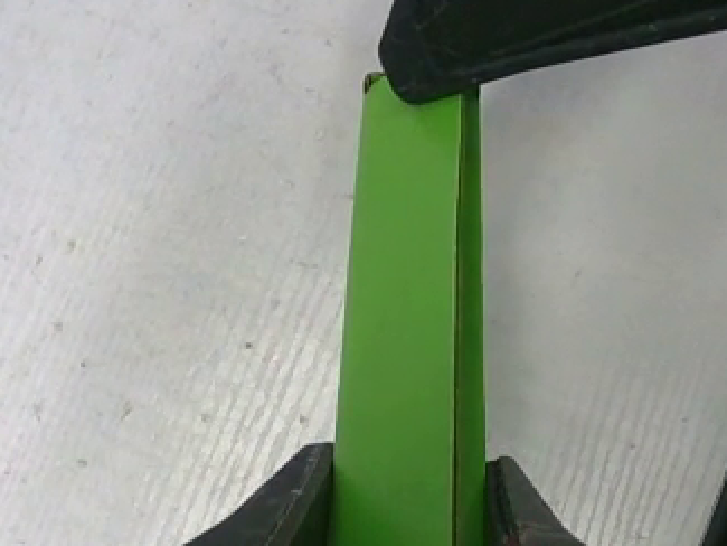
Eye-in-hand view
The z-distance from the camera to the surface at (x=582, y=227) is 0.253m.
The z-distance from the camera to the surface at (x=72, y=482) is 0.251m.
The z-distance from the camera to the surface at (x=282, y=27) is 0.269m.
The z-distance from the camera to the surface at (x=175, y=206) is 0.263m.
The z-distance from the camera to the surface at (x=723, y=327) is 0.245m.
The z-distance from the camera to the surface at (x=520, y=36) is 0.155m.
